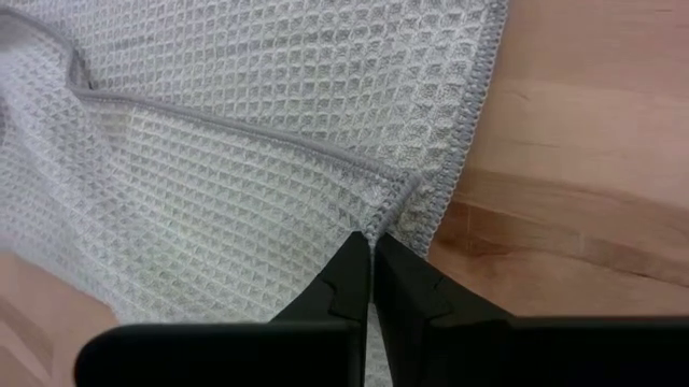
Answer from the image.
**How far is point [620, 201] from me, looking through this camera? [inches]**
4.1 in

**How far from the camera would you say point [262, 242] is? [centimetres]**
15.2 cm

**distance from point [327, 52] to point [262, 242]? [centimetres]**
8.3 cm

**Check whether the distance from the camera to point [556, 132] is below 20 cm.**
Yes

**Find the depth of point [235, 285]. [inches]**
6.1 in

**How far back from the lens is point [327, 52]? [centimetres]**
13.9 cm

